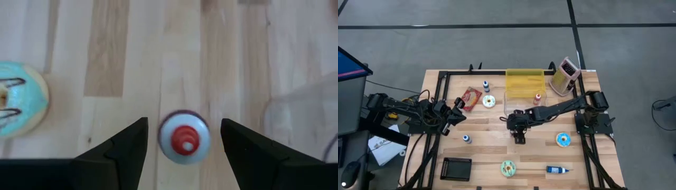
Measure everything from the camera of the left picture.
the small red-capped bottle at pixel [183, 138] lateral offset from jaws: left by 0.3 centimetres
